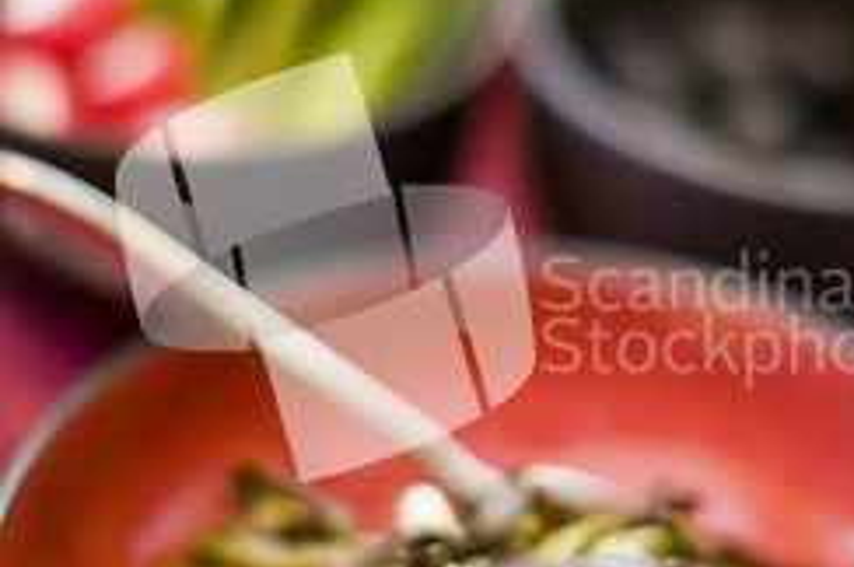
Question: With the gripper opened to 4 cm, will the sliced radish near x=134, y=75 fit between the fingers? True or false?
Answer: true

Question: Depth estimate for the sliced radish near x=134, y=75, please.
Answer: The range from the camera to the sliced radish near x=134, y=75 is 57.2 cm.

